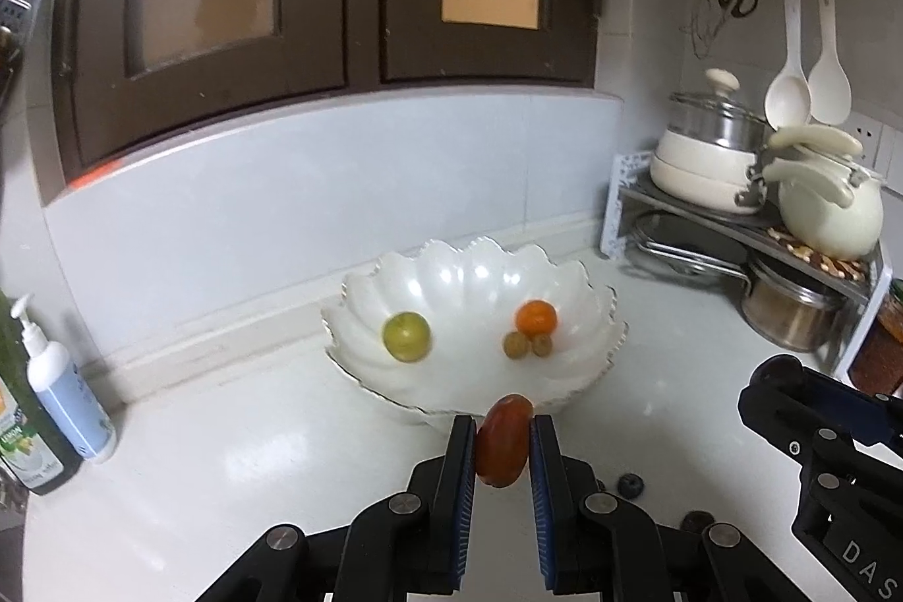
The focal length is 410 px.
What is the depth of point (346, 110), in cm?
35.0
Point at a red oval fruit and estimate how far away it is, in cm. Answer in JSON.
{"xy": [500, 445], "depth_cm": 11.5}
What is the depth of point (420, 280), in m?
0.47
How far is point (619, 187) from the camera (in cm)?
53.4
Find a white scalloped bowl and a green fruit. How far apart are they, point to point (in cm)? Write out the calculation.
White scalloped bowl: at (467, 293), depth ≈ 48.5 cm
Green fruit: at (405, 335), depth ≈ 37.7 cm
Offset in the image plane ≈ 6.9 cm
Depth offset = 48.5 - 37.7 = 10.8 cm
Straight-line distance = sqrt(offset in the image plane^2 + depth offset^2) = sqrt(6.9^2 + 10.8^2) = 12.8 cm
